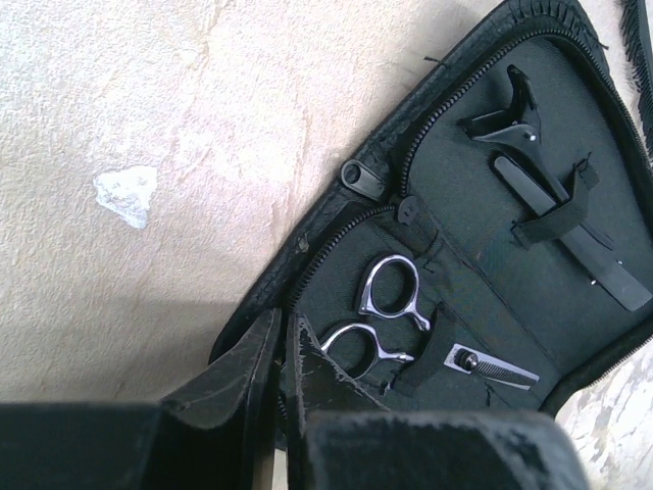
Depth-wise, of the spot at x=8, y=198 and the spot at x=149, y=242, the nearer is the spot at x=8, y=198.
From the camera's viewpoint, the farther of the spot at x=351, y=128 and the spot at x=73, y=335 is the spot at x=351, y=128.
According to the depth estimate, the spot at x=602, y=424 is 0.340 m from the camera.
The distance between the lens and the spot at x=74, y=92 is 0.107 m.
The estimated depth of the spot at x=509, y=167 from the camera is 0.195 m.
